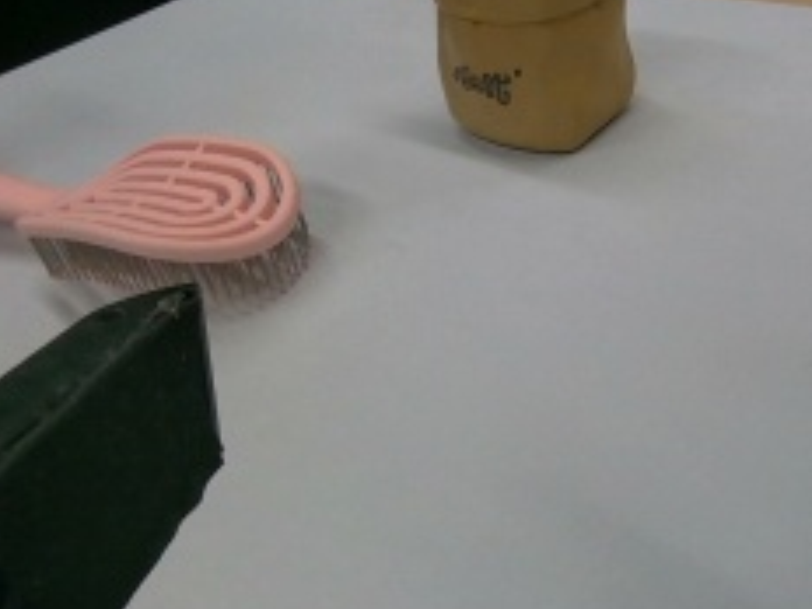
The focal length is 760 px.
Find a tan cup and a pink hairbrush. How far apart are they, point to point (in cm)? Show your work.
Tan cup: pixel (533, 19), depth ≈ 28.2 cm
Pink hairbrush: pixel (187, 215), depth ≈ 27.2 cm
Gap in the image plane ≈ 14.4 cm
Depth gap = 28.2 − 27.2 = 1.0 cm
Straight-line distance = √(gap in the image plane² + depth gap²) = √(14.4² + 1.0²) = 14.4 cm
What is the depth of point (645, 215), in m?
0.28
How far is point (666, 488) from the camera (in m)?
0.19
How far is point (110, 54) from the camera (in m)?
0.54
